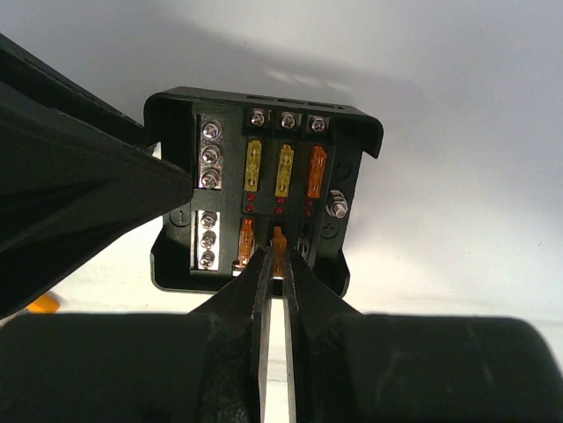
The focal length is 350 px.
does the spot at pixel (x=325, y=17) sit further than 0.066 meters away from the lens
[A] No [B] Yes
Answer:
[B]
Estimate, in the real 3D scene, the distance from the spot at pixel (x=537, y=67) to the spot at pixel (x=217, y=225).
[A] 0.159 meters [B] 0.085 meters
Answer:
[A]
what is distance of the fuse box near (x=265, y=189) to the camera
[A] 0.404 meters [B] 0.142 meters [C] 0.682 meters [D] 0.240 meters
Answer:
[B]
